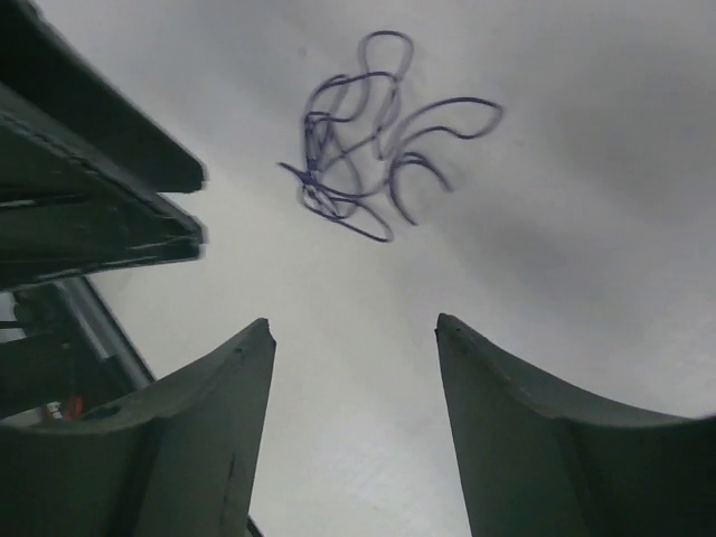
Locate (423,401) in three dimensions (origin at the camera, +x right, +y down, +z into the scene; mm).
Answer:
(34, 68, 234)

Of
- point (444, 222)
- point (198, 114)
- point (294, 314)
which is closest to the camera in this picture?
point (444, 222)

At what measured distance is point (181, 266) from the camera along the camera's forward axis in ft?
1.049

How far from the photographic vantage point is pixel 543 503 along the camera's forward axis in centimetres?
6.7

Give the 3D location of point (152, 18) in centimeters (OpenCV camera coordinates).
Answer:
(-14.7, -18.2, 30.7)

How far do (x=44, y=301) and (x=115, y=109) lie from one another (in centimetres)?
33.0

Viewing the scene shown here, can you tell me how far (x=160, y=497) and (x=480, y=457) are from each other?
0.067m

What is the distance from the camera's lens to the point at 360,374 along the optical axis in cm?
25.2

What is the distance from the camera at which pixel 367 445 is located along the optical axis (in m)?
0.255

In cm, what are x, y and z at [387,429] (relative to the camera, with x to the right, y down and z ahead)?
(1.6, 8.8, 24.8)

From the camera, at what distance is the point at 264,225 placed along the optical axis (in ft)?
0.905

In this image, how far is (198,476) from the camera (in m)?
0.078

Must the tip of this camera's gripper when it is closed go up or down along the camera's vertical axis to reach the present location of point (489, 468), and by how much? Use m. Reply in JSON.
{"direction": "down", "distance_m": 0.024}

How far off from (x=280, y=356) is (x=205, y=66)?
0.197 meters

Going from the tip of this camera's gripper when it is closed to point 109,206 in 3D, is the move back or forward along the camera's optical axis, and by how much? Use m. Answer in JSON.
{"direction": "back", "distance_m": 0.023}

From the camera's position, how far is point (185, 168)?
0.614ft

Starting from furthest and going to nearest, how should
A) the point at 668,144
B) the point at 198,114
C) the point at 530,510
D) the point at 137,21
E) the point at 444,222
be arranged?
the point at 137,21, the point at 198,114, the point at 444,222, the point at 668,144, the point at 530,510

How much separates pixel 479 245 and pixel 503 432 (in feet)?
0.454

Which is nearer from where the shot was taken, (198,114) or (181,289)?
(198,114)

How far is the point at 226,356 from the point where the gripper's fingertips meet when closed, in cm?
5.4

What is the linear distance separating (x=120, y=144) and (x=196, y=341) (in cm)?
18.1

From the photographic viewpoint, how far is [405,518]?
248 mm

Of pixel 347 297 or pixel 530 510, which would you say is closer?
pixel 530 510

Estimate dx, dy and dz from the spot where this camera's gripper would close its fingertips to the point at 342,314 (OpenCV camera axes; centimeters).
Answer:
(-0.8, 0.6, 10.4)

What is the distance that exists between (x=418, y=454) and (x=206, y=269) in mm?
187

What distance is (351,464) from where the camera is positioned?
0.263 metres

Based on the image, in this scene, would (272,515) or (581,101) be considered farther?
(272,515)
